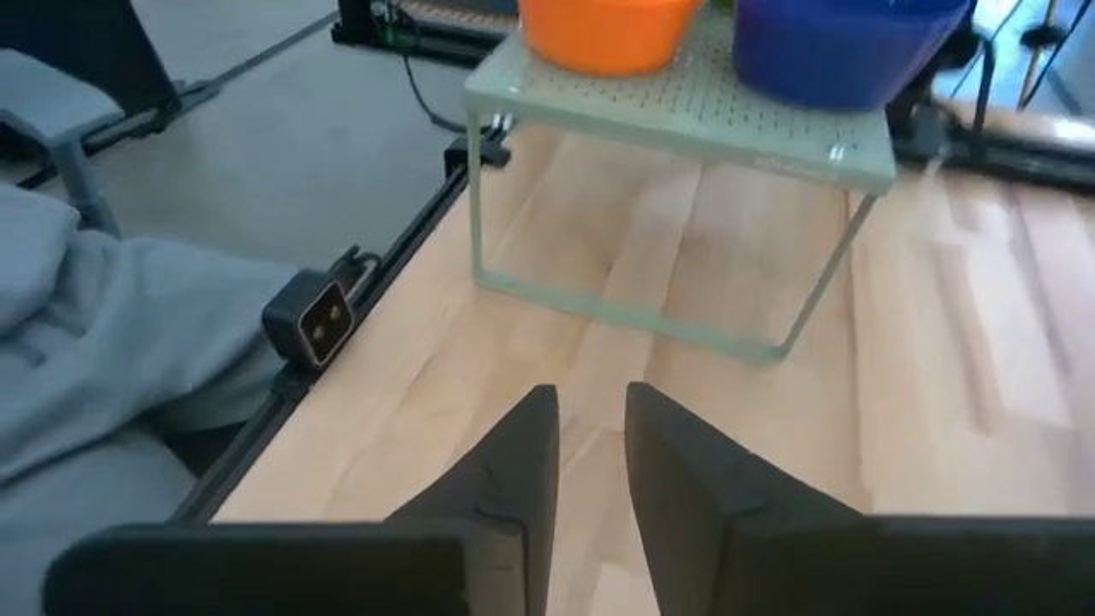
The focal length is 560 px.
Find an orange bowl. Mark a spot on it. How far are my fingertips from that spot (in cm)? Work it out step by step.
Where the fingertips would meet: pixel (596, 408), depth: about 10.9 cm
Orange bowl: pixel (603, 36), depth: about 31.2 cm
Ahead = object depth - fingertip depth = 31.2 - 10.9 = 20.3 cm
Right of the fingertips: about 2.3 cm
Down from the fingertips: about -17.5 cm
Total distance = sqrt(ahead^2 + right^2 + down^2) = sqrt(20.3^2 + 2.3^2 + (-17.5)^2) = 26.9 cm
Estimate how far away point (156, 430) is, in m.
0.618
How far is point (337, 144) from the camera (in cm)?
212.1
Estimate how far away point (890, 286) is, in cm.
44.6
